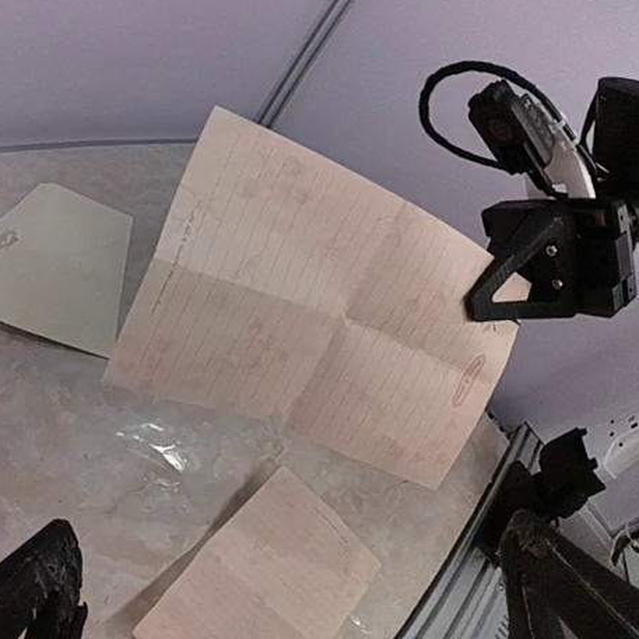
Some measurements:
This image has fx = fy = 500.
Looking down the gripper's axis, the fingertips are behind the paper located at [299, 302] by 16.2 centimeters.
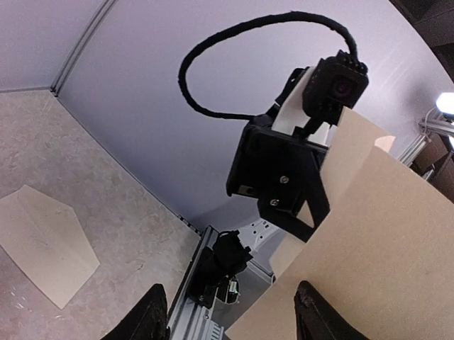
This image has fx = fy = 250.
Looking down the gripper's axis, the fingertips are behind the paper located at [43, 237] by 20.2 centimeters.
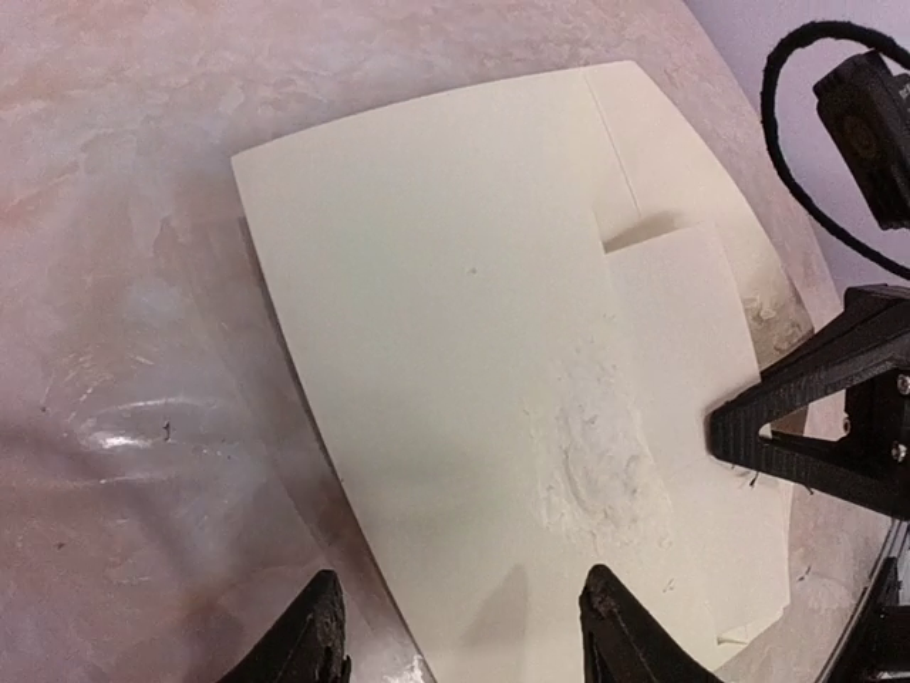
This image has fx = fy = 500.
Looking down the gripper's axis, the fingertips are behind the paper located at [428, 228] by 6.8 centimeters.
